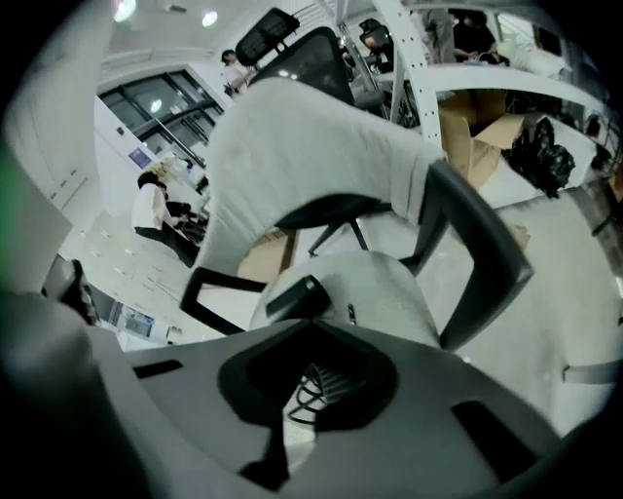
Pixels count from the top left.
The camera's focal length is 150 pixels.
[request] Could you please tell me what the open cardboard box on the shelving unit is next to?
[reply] A black plastic bag.
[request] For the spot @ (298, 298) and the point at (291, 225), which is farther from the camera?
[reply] point at (291, 225)
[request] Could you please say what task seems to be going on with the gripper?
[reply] The gripper seems to be held over or moving towards the seat of a pale chair, where a dark object is resting, though the exact task isn't clear.
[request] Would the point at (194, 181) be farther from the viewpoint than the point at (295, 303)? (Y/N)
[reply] Y
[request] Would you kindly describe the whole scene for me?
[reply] This is a wide, fisheye view of a bright indoor workspace, with a grey gripper in the foreground facing a pale chair with black armrests. A dark object rests on the chair's seat, and white shelving to the right holds cardboard and a black plastic bag. Several people are in the background, including one in a light top and dark trousers on the left, near a window.
